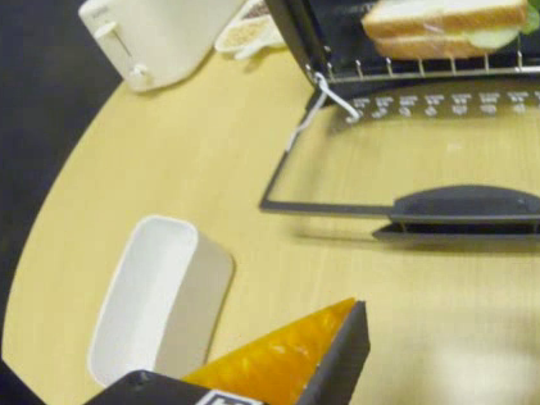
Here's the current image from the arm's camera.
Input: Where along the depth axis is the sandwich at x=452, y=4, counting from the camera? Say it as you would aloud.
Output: twenty-one centimetres
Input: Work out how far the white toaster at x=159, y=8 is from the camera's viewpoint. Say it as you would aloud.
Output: forty-three centimetres
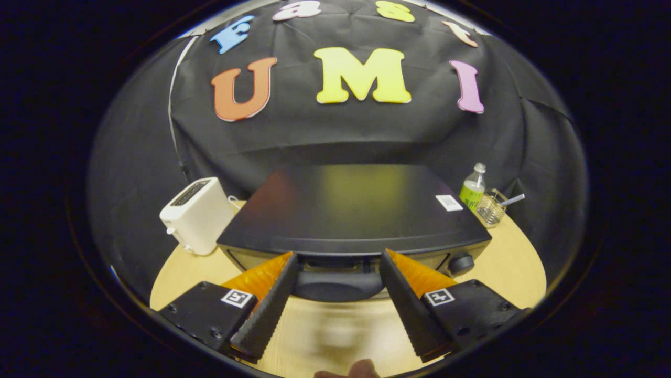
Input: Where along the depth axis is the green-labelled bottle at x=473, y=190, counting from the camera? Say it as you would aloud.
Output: thirty-two centimetres
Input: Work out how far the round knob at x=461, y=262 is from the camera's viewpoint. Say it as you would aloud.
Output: fifteen centimetres
